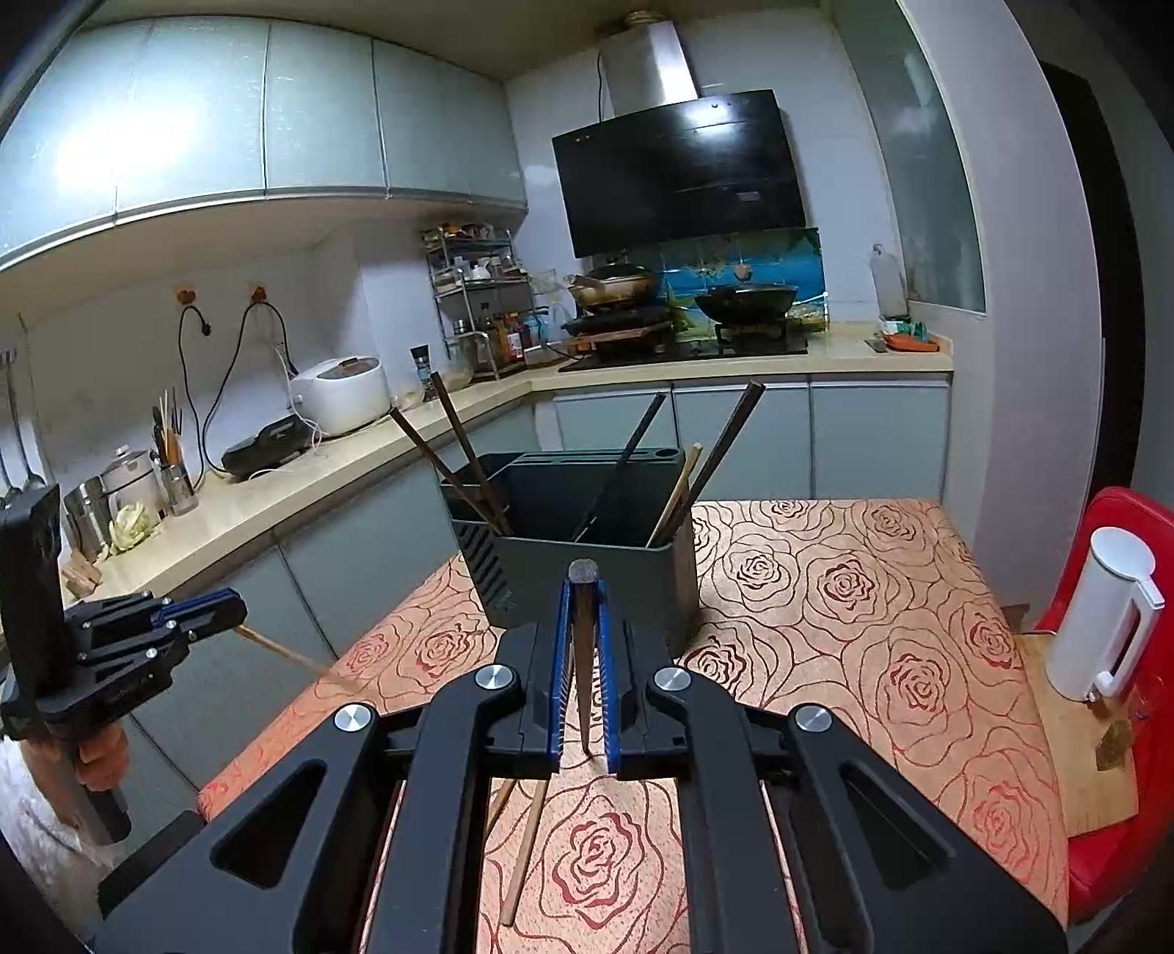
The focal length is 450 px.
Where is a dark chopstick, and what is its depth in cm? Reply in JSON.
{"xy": [503, 521], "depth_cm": 37.8}
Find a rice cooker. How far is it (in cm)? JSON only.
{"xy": [340, 395], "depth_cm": 108.9}
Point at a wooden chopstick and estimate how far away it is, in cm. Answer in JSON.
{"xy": [687, 468], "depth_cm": 30.4}
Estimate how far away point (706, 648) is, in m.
0.363
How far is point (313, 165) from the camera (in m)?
0.801
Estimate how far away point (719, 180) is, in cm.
121.5
